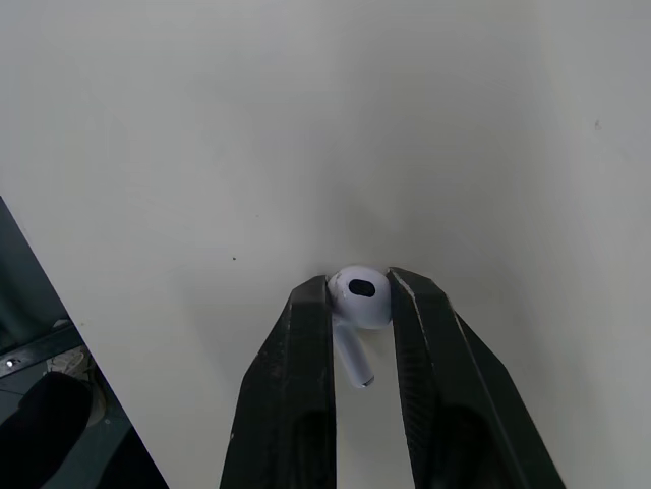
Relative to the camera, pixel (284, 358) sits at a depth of 7 cm.
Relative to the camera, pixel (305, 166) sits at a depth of 10 cm.
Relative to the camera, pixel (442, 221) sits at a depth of 10 cm.
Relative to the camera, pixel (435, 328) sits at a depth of 7 cm.
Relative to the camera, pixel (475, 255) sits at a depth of 10 cm.
